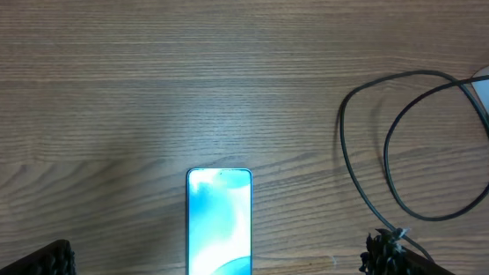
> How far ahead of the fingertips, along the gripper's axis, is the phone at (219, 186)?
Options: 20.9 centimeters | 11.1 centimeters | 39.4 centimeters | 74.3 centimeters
20.9 centimeters
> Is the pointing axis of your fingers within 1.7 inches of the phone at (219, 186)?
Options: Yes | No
No
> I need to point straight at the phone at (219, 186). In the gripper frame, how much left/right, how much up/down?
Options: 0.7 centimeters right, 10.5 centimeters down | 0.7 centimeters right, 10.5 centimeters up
0.7 centimeters right, 10.5 centimeters down
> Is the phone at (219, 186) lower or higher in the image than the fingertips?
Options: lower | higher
higher
